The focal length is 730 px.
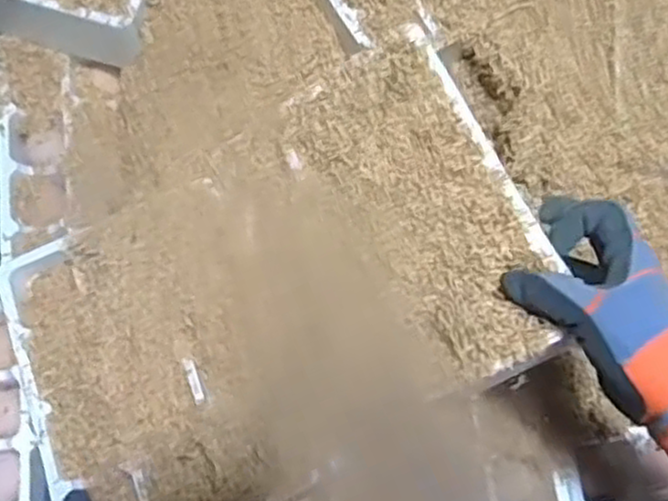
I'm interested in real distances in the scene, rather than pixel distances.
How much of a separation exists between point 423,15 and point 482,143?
204 mm

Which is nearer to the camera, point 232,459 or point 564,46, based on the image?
point 232,459

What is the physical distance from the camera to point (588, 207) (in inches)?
18.26

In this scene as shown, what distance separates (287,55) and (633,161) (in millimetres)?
300

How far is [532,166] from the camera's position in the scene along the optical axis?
0.62 m

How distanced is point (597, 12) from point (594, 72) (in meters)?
0.06

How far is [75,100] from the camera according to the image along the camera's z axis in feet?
2.21

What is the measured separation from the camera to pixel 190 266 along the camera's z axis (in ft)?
1.74

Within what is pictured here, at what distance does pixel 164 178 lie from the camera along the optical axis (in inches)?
24.48

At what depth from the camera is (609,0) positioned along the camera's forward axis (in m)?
0.66

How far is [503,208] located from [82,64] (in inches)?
17.33

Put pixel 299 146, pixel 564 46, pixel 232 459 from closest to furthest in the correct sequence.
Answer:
1. pixel 232 459
2. pixel 299 146
3. pixel 564 46

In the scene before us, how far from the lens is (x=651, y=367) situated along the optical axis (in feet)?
1.39

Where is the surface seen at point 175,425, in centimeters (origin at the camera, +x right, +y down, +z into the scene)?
(-11.0, 12.1, 49.3)

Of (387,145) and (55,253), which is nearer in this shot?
(387,145)

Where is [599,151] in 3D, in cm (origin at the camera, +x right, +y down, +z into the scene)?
(21.3, -7.9, 61.2)

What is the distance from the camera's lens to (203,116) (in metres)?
0.64

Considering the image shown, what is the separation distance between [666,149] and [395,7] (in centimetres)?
25.0

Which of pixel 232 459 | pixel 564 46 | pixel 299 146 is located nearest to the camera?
pixel 232 459

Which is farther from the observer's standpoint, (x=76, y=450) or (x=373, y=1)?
(x=373, y=1)

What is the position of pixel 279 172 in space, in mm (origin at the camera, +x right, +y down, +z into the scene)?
(-41, -56, 539)

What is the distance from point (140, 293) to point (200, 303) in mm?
46

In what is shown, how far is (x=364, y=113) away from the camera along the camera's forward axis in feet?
1.71
